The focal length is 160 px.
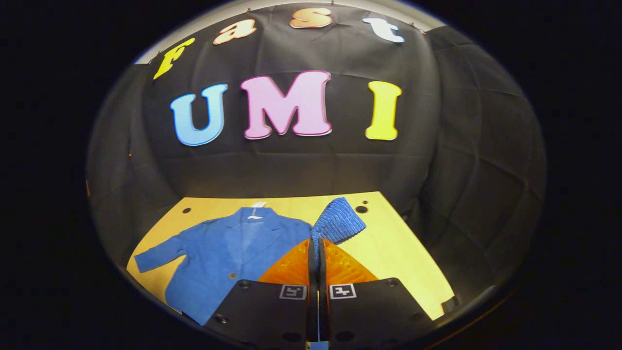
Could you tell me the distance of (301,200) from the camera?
2.383 ft

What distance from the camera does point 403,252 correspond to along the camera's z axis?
0.371 m

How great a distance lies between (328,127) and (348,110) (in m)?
0.114

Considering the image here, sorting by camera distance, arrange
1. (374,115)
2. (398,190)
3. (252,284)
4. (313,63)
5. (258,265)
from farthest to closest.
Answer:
(398,190), (374,115), (313,63), (258,265), (252,284)

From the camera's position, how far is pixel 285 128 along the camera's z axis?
1.875 feet

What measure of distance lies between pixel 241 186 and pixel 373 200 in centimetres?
64.0

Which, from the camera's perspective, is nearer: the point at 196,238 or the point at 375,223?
the point at 196,238

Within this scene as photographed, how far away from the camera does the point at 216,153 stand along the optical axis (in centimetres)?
60.9

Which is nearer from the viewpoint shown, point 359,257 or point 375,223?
point 359,257

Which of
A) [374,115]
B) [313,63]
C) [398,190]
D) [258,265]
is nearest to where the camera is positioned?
[258,265]

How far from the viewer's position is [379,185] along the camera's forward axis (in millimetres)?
731

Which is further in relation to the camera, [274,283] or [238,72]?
[238,72]

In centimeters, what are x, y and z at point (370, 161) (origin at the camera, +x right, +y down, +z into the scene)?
(26.0, -8.9, 66.1)

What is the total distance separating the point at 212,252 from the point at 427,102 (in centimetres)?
109.0

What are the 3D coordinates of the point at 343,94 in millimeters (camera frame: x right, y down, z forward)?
(118, -370, 509)

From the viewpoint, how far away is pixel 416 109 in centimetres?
52.6

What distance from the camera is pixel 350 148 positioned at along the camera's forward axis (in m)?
0.626

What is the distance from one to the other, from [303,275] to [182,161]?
879 mm

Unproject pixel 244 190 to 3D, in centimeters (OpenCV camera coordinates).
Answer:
(-33.6, 6.6, 70.9)

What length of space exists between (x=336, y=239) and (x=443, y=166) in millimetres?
784

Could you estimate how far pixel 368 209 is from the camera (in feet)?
2.027

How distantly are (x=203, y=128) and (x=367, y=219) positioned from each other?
32.82 inches

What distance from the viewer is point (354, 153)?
638mm
